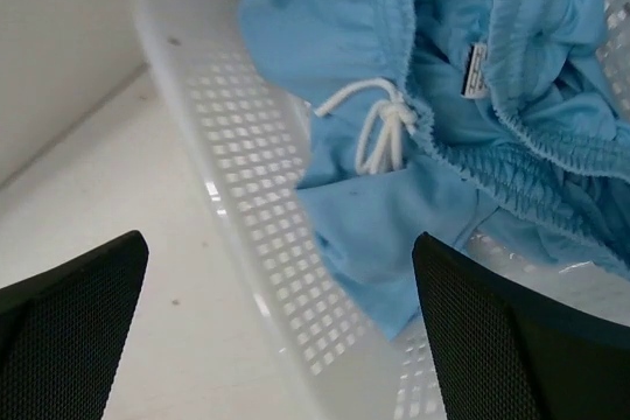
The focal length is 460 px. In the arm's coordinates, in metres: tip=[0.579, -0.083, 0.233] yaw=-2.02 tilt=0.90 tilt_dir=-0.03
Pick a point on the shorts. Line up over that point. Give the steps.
Shorts: pixel (449, 51)
Where the gripper would land: (395, 196)
Offset right in the image ≈ 0.026 m
Offset up in the image ≈ 0.086 m
Image right, in the arm's axes = (cos(yaw), sin(yaw)) = (cos(-2.02), sin(-2.02)) = (-0.434, -0.901)
Image up, in the arm's axes = (-sin(yaw), cos(yaw)) = (0.901, -0.434)
Move = offset right × image right + offset up × image up = 0.026 × (-0.434, -0.901) + 0.086 × (0.901, -0.434) = (0.066, -0.061) m
New position = tip + move = (0.579, -0.083) + (0.066, -0.061) = (0.645, -0.144) m
Length of the move = √(0.066² + (-0.061)²) = 0.090 m
Lined up already (within 0.02 m)? 0.090 ≥ 0.02, so no
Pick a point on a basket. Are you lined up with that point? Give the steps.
Basket: pixel (263, 203)
Where the gripper would land: (395, 196)
Offset right in the image ≈ -0.093 m
Offset up in the image ≈ -0.010 m
Image right, in the arm's axes = (cos(yaw), sin(yaw)) = (cos(-2.02), sin(-2.02)) = (-0.434, -0.901)
Image up, in the arm's axes = (-sin(yaw), cos(yaw)) = (0.901, -0.434)
Move = offset right × image right + offset up × image up = -0.093 × (-0.434, -0.901) + (-0.010) × (0.901, -0.434) = (0.031, 0.088) m
New position = tip + move = (0.579, -0.083) + (0.031, 0.088) = (0.610, 0.005) m
Length of the move = √(0.031² + 0.088²) = 0.093 m
Lined up (within 0.02 m)? 0.093 ≥ 0.02, so no
